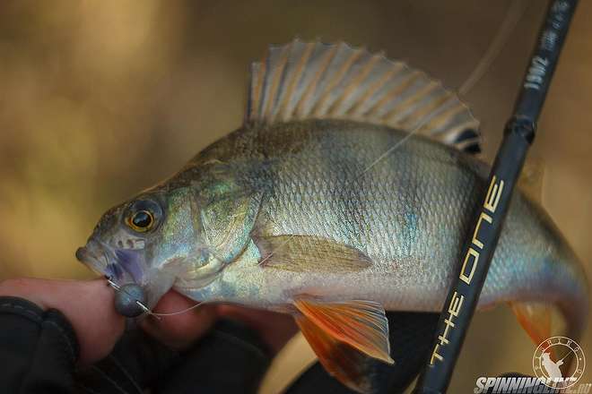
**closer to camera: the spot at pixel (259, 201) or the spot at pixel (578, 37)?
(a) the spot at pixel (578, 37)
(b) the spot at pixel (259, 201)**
b

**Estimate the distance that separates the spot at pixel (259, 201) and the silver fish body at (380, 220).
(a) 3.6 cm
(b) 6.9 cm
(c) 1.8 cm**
a

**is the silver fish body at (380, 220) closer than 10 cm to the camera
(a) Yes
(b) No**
b

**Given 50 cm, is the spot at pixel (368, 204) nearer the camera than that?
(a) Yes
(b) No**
a

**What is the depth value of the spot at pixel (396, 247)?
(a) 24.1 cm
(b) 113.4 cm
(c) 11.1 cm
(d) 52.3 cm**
a

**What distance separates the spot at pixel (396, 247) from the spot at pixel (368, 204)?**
1.5 cm

